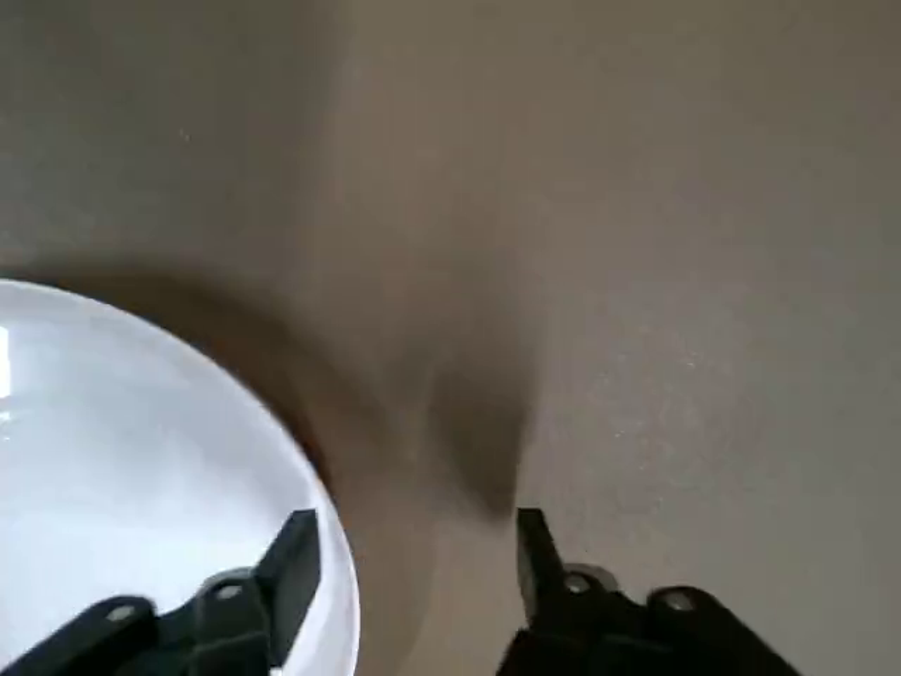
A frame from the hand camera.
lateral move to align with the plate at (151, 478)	Left: 77 millimeters
